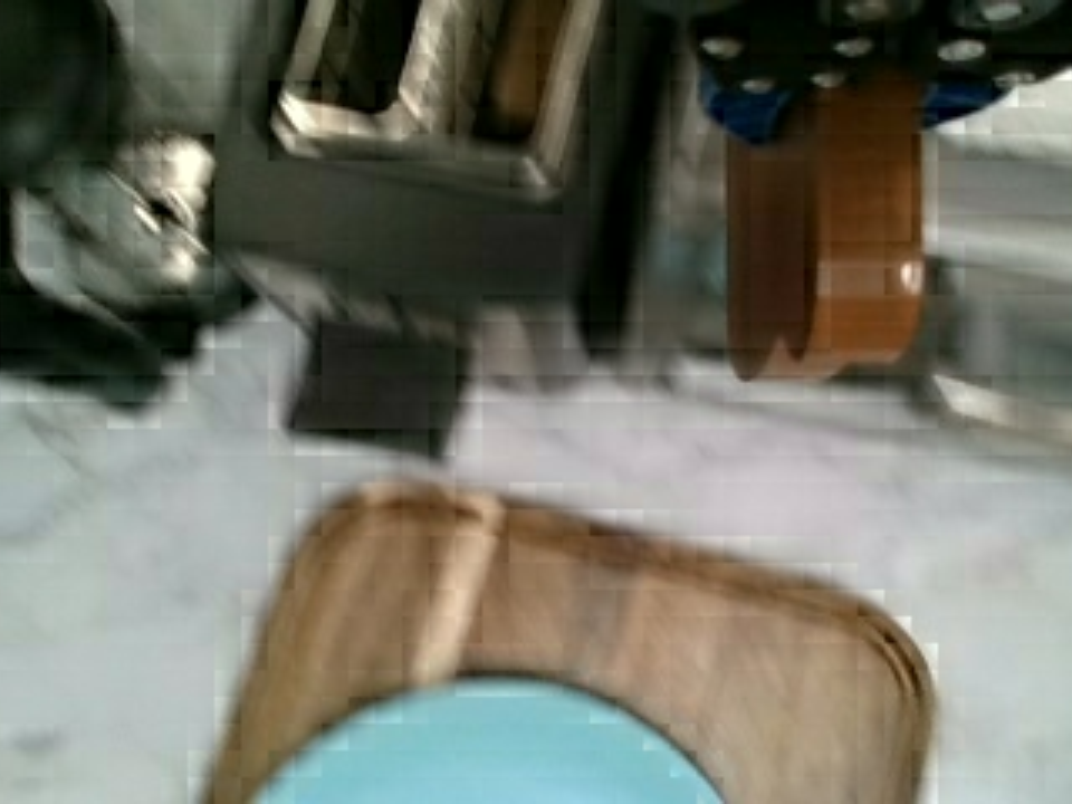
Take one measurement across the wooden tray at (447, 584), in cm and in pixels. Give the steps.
Real span: about 30.2 cm
Opposite edges: (259, 644), (912, 644)
Span in pixels = 912 - 259 = 653 px
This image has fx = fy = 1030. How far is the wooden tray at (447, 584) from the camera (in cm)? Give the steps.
Distance from the camera = focal length * real span / span in pixels = 1030 * 30.2 / 653 = 47.6 cm
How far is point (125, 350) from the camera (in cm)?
40.0
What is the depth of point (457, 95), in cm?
37.4
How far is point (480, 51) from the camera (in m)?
0.39
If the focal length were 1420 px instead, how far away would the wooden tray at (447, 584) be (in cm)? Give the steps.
Distance from the camera = focal length * real span / span in pixels = 1420 * 30.2 / 653 = 65.7 cm
